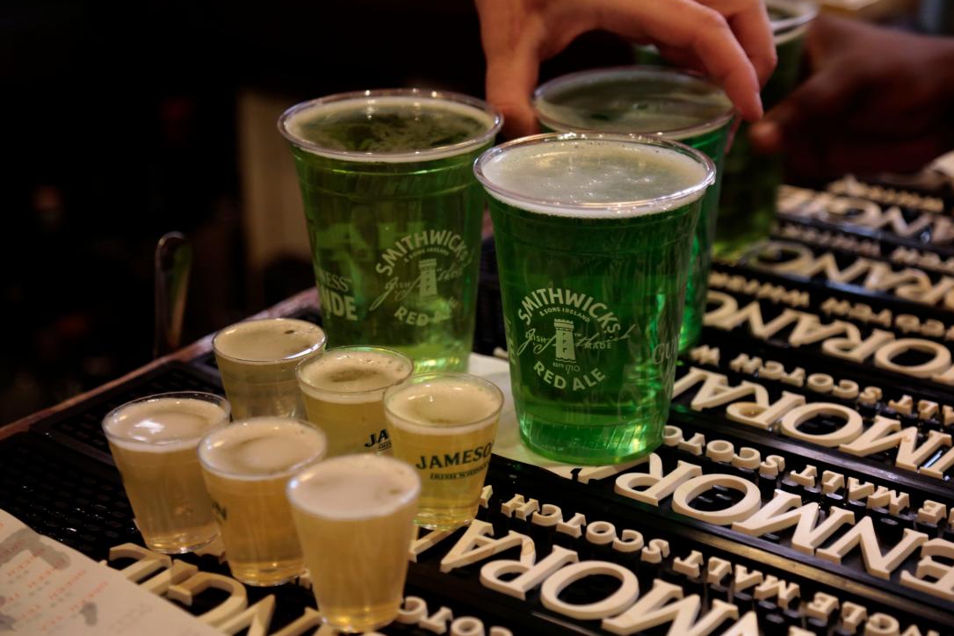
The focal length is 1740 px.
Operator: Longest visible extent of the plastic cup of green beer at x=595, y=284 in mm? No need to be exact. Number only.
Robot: 130
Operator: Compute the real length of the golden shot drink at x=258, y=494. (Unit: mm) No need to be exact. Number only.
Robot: 62
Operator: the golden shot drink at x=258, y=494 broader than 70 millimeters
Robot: No.
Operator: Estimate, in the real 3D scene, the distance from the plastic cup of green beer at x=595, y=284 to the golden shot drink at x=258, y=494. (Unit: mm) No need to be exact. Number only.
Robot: 154
